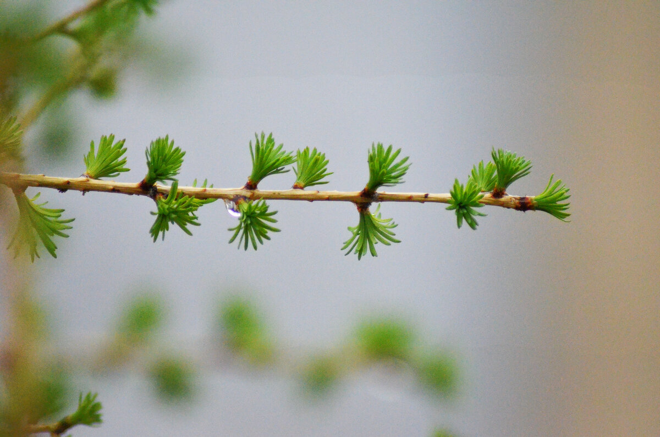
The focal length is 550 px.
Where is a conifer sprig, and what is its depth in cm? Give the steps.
Position in the image: (37, 226)
Opposite edges: (33, 261), (37, 193)
Size in pixels = √((37 - 33)² + (261 - 193)²) = 68 px
Real size ≈ 1.5 cm
Distance from the camera = focal length × real size / size in pixels = 550 × 1.5 / 68 = 12.1 cm
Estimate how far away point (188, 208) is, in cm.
11.9
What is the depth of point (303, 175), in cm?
13.4
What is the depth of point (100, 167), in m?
0.125
